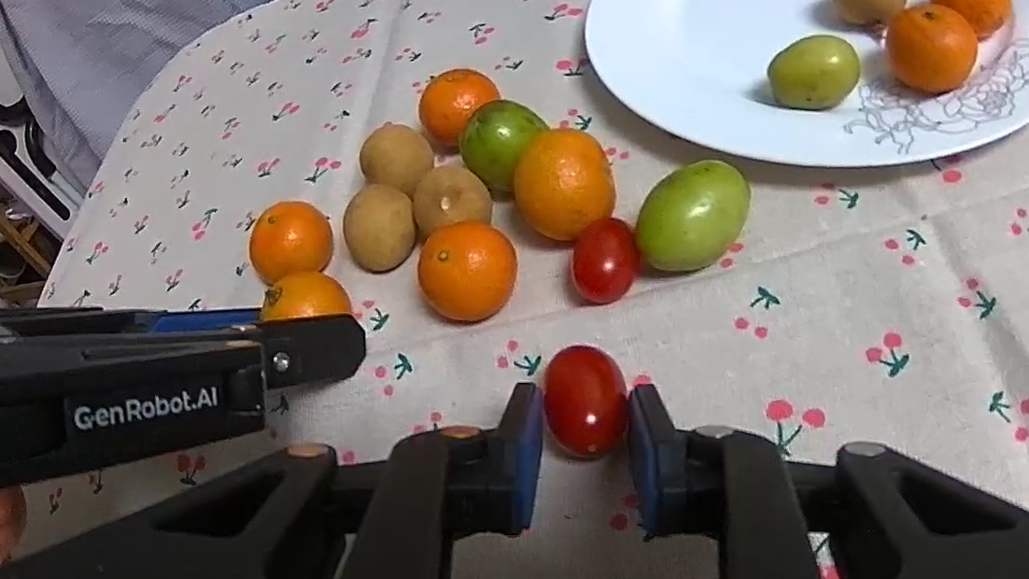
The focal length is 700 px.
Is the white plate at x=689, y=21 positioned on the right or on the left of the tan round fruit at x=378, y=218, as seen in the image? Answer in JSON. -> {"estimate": "right"}
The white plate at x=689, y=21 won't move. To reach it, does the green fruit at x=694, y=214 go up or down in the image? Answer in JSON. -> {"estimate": "up"}
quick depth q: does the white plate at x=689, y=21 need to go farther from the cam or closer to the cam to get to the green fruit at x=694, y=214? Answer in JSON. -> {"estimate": "closer"}
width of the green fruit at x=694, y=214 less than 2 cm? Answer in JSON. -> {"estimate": false}
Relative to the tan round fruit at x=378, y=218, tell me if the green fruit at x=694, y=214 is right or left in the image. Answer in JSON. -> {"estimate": "right"}
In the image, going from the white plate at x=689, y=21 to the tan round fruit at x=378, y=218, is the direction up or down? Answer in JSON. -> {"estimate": "down"}
